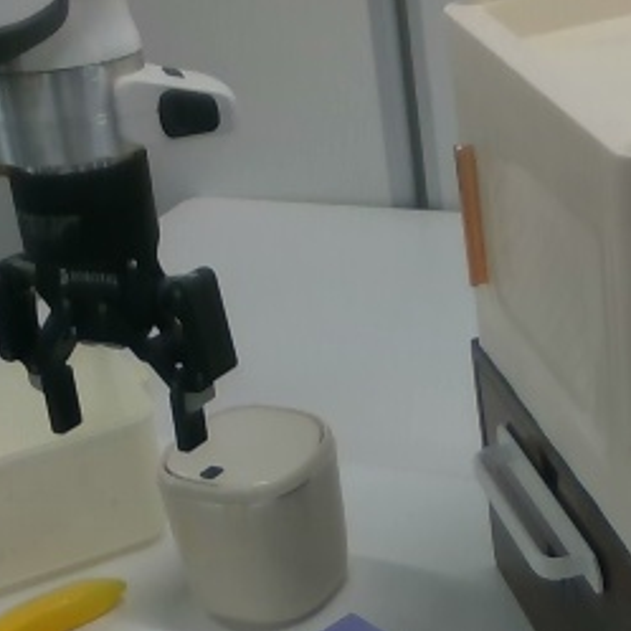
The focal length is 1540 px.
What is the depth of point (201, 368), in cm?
83.8
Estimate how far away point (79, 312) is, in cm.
86.3
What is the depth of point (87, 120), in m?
0.78
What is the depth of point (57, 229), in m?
0.81
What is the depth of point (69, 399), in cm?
91.8
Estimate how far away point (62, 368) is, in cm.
90.9
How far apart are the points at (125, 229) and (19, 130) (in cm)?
7.4
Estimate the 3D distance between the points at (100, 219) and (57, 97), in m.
0.07
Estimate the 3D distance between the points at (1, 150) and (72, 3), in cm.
8.7
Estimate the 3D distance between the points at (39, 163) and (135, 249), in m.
0.07
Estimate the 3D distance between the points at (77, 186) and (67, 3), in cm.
9.1
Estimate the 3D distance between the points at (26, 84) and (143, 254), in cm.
10.7
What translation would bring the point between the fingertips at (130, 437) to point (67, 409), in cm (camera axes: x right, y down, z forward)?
-4.0, -1.8, 1.3
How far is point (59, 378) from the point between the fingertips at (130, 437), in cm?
5.5
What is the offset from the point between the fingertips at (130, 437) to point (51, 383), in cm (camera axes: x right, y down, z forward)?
-4.6, -3.1, -0.2
